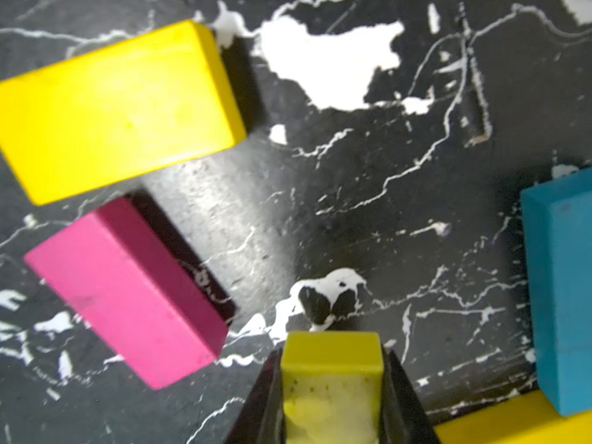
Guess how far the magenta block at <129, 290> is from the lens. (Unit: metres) 0.093 metres from the camera.
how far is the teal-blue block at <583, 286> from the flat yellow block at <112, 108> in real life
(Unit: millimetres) Somewhere around 152 millimetres.
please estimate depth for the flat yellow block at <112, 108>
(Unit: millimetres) Roughly 76 millimetres from the viewpoint.
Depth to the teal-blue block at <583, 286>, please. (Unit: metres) Estimated at 0.099 metres.
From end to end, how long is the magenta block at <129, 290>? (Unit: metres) Approximately 0.060 metres.
